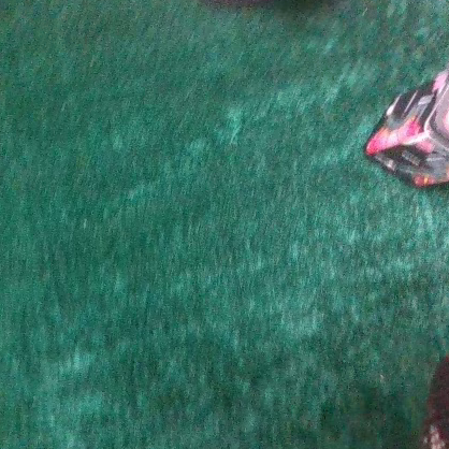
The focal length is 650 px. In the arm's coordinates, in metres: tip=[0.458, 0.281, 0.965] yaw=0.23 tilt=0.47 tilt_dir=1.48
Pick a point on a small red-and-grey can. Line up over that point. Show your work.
Small red-and-grey can: at (431, 134)
Where the gripper would land: (78, 315)
Offset right in the image: about 0.169 m
Offset up in the image: about 0.091 m
Image right, in the arm's axes = (cos(yaw), sin(yaw)) = (cos(0.23), sin(0.23)) = (0.974, 0.228)
Image up, in the arm's axes = (-sin(yaw), cos(yaw)) = (-0.228, 0.974)
Move = offset right * image right + offset up * image up = 0.169 * (0.974, 0.228) + 0.091 * (-0.228, 0.974) = (0.144, 0.127) m
Goal = tip + move = (0.458, 0.281) + (0.144, 0.127) = (0.602, 0.408) m
Distance to move = sqrt(0.144^2 + 0.127^2) = 0.192 m
Lined up before the move (within 0.02 m)? 0.192 >= 0.02, so no
